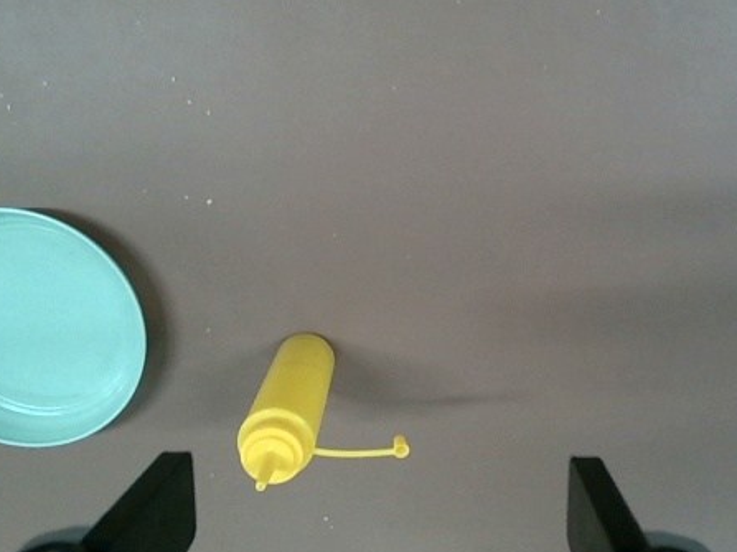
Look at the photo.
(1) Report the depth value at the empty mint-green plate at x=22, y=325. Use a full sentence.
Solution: The empty mint-green plate at x=22, y=325 has a depth from the camera of 0.550 m.
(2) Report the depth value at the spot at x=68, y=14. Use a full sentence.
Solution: The spot at x=68, y=14 has a depth from the camera of 0.481 m.
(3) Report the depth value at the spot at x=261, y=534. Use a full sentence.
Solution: The spot at x=261, y=534 has a depth from the camera of 0.597 m.
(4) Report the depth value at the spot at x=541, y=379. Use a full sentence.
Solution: The spot at x=541, y=379 has a depth from the camera of 0.531 m.
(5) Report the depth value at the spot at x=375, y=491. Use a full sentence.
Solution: The spot at x=375, y=491 has a depth from the camera of 0.575 m.
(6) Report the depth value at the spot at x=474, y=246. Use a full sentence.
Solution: The spot at x=474, y=246 has a depth from the camera of 0.503 m.
